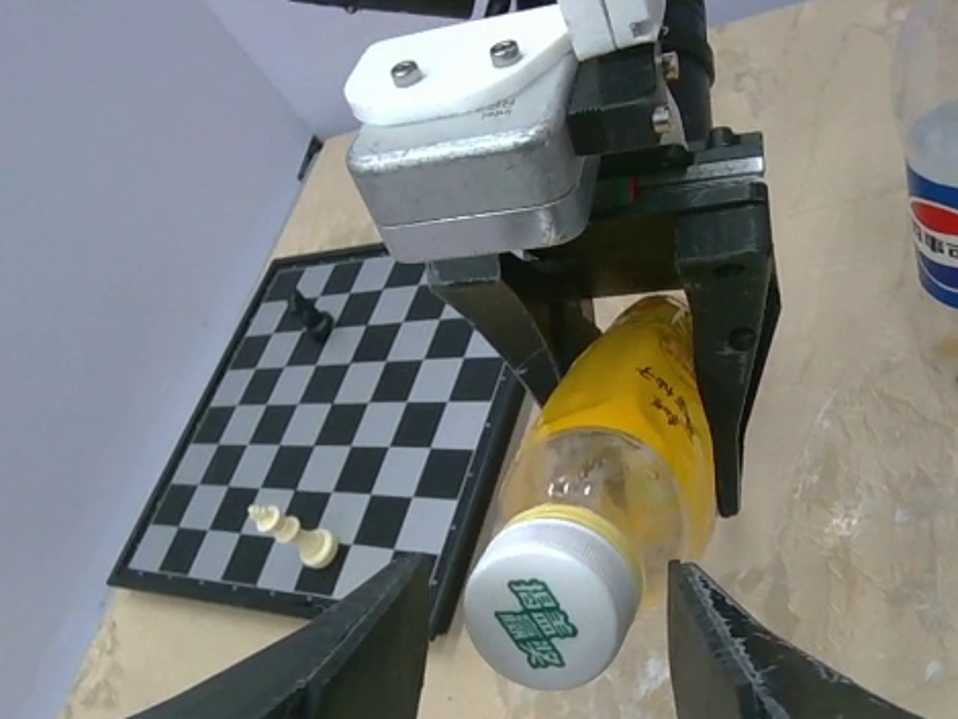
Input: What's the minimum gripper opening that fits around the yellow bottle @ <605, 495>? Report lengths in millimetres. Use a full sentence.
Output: The estimated width of the yellow bottle @ <605, 495> is 49 millimetres.
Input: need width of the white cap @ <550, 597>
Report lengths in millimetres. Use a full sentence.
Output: The white cap @ <550, 597> measures 30 millimetres across.
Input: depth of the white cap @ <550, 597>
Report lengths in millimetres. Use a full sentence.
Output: The distance between the camera and the white cap @ <550, 597> comes out to 144 millimetres.
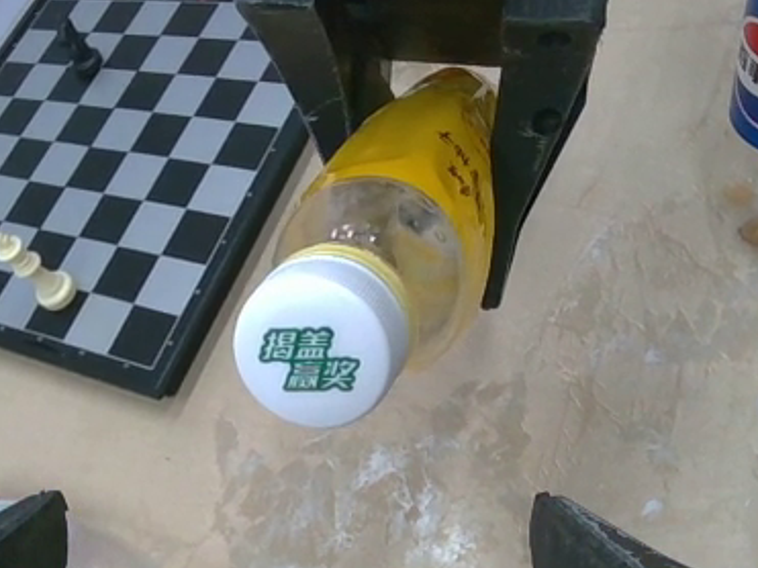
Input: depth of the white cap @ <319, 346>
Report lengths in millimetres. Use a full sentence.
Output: The distance between the camera and the white cap @ <319, 346> comes out to 142 millimetres.
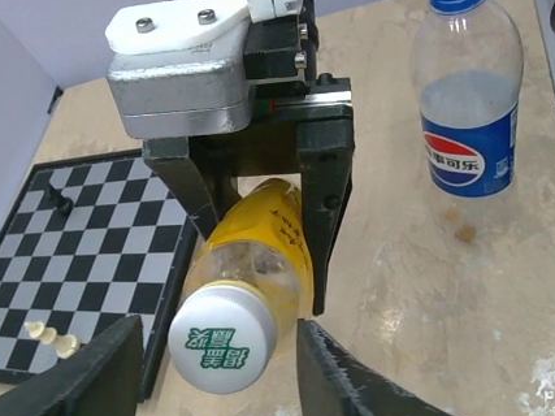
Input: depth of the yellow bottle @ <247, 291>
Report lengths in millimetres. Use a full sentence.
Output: The distance between the camera and the yellow bottle @ <247, 291> comes out to 152 millimetres.
